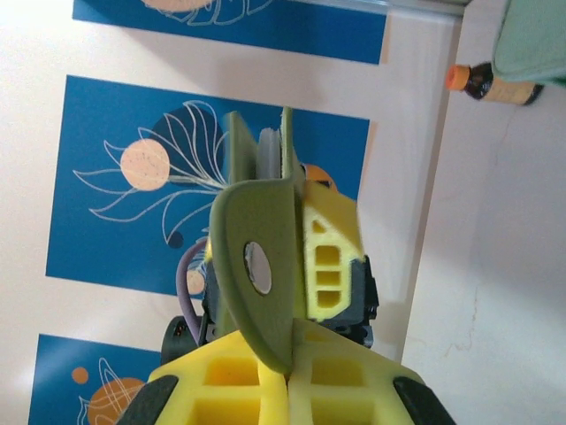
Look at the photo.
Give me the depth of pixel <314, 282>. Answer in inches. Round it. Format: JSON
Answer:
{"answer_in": 6}
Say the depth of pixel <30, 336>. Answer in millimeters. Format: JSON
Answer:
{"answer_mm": 748}
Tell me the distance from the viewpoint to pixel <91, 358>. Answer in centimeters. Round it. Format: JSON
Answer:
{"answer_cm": 75}
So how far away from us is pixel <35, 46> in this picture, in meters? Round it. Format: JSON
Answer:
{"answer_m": 0.70}
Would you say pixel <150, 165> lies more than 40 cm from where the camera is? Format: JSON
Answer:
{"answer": true}
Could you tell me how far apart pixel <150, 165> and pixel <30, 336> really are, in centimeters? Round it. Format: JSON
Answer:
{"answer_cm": 46}
